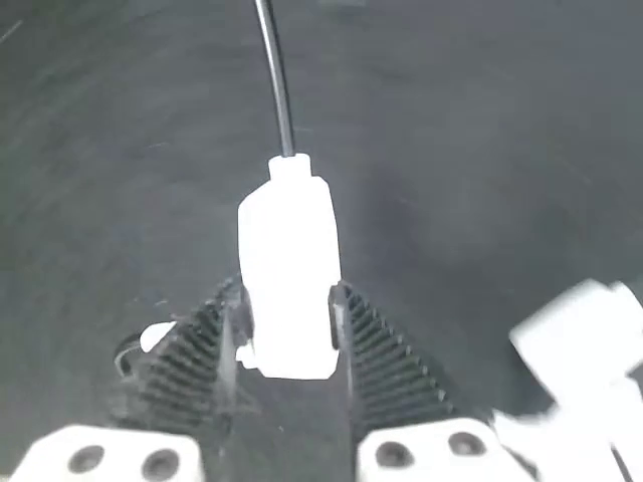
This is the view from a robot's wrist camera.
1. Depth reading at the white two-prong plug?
5.1 in or so.
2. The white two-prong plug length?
About 2.5 in, I think.
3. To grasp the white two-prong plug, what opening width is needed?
Probably around 1.2 in.
